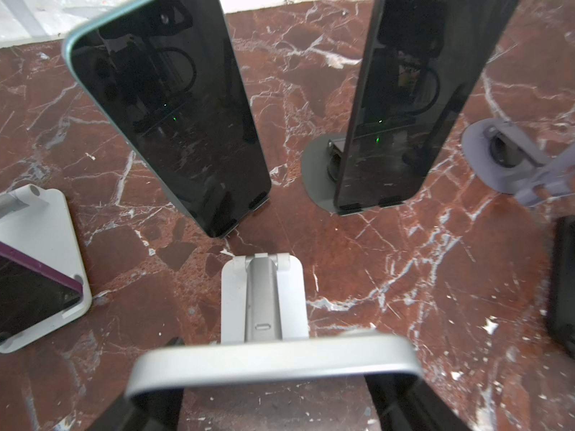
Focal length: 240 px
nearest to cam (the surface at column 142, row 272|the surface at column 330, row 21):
the surface at column 142, row 272
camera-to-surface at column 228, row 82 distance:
13.6 cm
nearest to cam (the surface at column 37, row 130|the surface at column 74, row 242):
the surface at column 74, row 242
